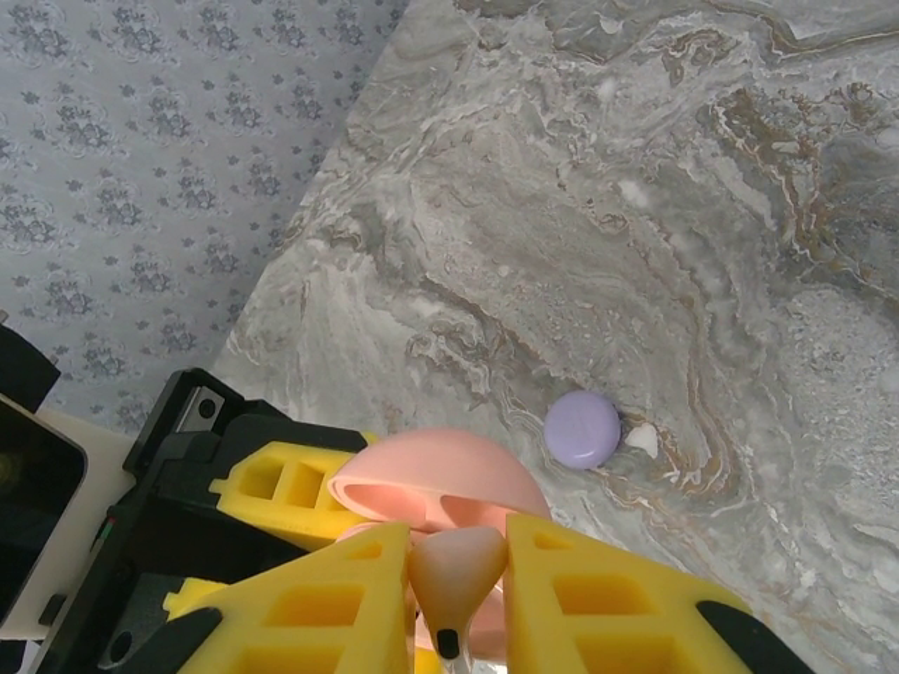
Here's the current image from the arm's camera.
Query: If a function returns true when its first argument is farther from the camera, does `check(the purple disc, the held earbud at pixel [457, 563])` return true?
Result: yes
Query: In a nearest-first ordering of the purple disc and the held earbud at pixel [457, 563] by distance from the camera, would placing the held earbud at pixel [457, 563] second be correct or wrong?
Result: wrong
